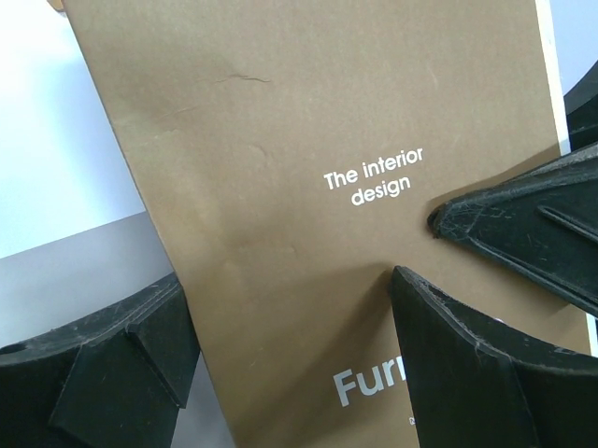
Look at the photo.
Has the spot at pixel (263, 40) got more than 5 centimeters of space between it and the camera? yes
Tell me if the spot at pixel (258, 132) is nearer to the camera than 22 centimeters. yes
Depth reading at the spot at pixel (573, 214)? I need it in cm. 13.8 centimeters
How far into the scene is the spot at pixel (511, 269), counting from the camera? I need it in cm. 15.3 centimeters
